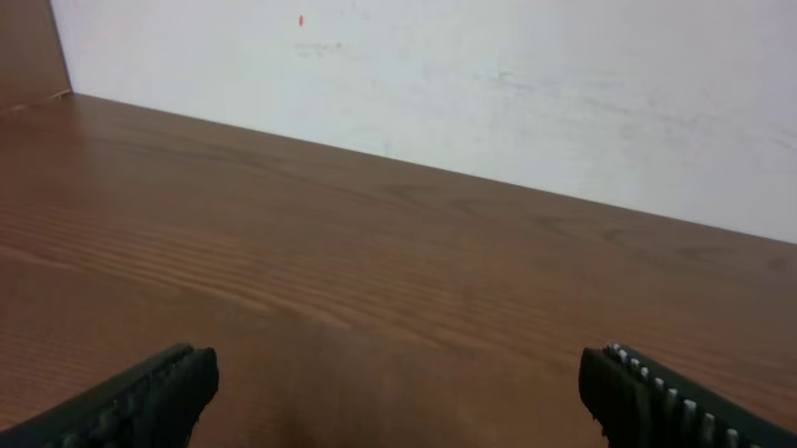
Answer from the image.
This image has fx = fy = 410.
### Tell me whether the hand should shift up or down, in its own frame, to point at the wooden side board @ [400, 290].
Down.

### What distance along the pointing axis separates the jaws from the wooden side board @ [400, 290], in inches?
Approximately 9.8 in.

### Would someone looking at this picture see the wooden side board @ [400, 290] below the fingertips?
No.

